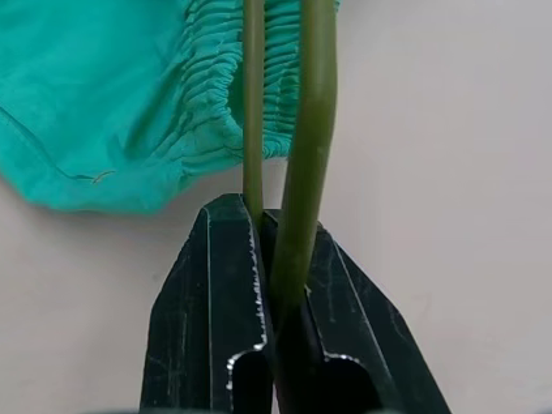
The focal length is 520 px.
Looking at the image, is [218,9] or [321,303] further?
[218,9]

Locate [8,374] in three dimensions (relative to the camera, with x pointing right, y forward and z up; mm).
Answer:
(-76, 140, -48)

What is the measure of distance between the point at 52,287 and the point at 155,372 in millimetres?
103

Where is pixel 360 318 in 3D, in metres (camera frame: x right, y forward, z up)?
(0.010, 0.065, -0.014)

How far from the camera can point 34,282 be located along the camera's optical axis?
5.75 inches

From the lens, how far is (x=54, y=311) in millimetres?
146

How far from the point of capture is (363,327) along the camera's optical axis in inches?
2.54

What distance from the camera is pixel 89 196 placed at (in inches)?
5.67

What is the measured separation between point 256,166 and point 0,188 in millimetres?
99

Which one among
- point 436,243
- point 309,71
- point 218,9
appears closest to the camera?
point 309,71

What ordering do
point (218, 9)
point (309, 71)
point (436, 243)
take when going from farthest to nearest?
point (436, 243), point (218, 9), point (309, 71)

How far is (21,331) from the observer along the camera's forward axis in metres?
0.143

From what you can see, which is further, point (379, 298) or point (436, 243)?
point (436, 243)

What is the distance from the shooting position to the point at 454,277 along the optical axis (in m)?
0.190

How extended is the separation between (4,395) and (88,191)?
62mm

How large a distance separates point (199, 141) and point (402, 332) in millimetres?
72

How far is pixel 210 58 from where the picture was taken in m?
0.116

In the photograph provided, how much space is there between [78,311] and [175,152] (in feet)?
0.192

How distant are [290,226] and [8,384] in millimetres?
117

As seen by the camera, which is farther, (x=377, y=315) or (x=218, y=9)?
(x=218, y=9)

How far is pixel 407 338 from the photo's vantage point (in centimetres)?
6.5

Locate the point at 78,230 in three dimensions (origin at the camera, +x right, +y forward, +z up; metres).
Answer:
(-0.060, 0.152, -0.007)

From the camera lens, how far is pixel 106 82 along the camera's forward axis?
5.94 inches
